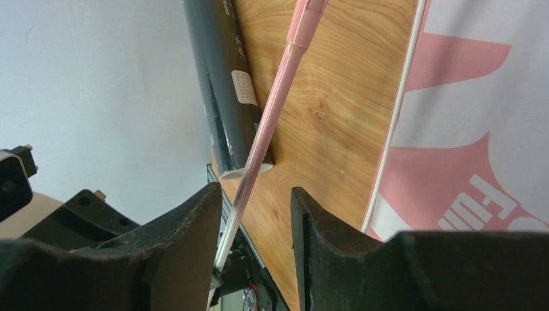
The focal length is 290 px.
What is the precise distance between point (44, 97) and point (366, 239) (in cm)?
64.9

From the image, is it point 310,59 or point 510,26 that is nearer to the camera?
point 510,26

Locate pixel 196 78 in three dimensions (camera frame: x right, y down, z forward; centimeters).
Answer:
(-16.8, -16.6, 61.7)

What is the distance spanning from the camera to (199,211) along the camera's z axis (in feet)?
0.334

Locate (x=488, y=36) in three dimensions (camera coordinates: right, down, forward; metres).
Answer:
(0.082, -0.045, 0.112)

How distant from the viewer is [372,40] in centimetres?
18.4

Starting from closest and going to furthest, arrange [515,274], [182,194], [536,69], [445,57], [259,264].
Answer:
[515,274] < [536,69] < [445,57] < [259,264] < [182,194]

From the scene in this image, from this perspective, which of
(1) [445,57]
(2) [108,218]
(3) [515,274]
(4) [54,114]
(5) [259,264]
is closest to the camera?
(3) [515,274]

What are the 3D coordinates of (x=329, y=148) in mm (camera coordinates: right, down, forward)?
(46, -6, 245)

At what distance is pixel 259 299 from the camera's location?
1.540 feet

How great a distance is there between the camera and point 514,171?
111 mm

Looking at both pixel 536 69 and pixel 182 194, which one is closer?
pixel 536 69

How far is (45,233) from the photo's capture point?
176mm

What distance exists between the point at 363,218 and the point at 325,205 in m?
0.049

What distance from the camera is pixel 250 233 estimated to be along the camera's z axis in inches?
19.25

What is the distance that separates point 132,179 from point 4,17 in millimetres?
366

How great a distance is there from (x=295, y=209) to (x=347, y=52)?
0.142 meters

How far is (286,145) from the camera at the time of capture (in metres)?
0.319

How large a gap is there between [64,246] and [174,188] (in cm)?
56.0

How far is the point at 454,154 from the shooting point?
0.429 ft

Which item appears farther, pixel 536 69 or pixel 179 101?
pixel 179 101

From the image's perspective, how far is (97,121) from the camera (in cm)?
57.9

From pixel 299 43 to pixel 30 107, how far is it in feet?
2.041
